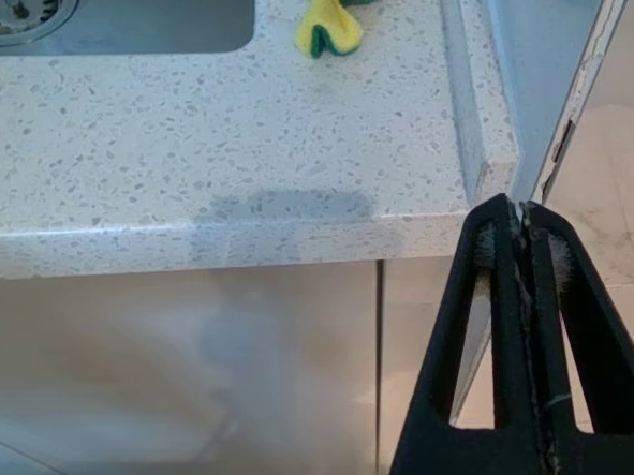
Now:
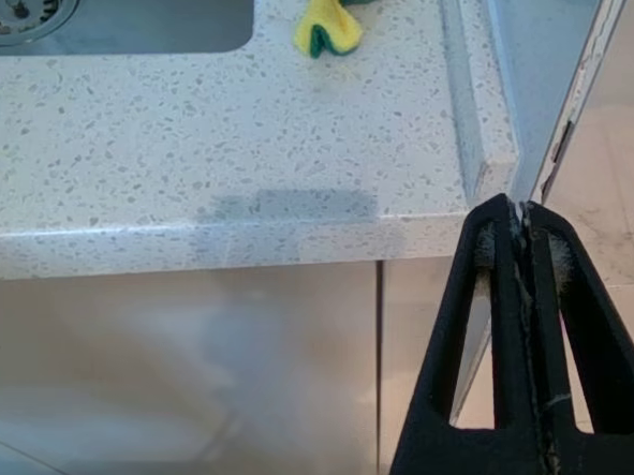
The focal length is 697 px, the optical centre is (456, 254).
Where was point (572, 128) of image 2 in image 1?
[573, 128]
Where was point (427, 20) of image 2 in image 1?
[427, 21]
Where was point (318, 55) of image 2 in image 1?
[319, 55]
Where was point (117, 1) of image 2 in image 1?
[117, 2]
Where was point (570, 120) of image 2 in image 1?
[571, 120]
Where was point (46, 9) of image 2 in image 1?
[46, 9]
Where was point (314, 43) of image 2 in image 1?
[315, 43]
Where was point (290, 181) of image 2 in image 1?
[291, 181]
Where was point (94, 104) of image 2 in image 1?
[96, 104]
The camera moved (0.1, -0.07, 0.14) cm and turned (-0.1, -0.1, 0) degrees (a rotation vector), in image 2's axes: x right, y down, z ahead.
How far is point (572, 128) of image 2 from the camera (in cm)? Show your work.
Match in image 1: (573, 128)
Lens distortion: small
With the camera's turn undone = (573, 128) rotated by (0.1, 0.1, 0) degrees = (574, 127)
Shift in x = 574 - 572 = 2 px, too small to triangulate
Estimated depth ≈ 23.6 cm
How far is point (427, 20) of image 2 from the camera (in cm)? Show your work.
Match in image 1: (427, 21)
Lens distortion: small
With the camera's turn undone = (427, 21) rotated by (0.1, 0.1, 0) degrees = (428, 20)
Shift in x = 428 - 427 = 1 px, too small to triangulate
Estimated depth ≈ 36.1 cm
